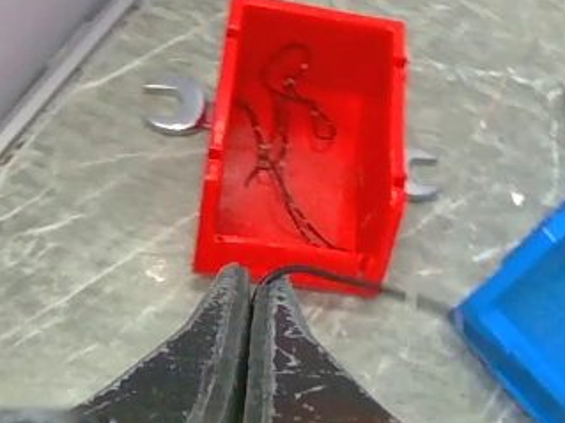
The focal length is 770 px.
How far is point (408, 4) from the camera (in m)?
0.660
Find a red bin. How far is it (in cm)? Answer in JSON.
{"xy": [225, 246], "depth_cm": 46.7}
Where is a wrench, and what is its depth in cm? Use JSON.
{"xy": [192, 107], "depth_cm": 55.8}
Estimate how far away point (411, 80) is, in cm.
61.9
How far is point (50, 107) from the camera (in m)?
0.553
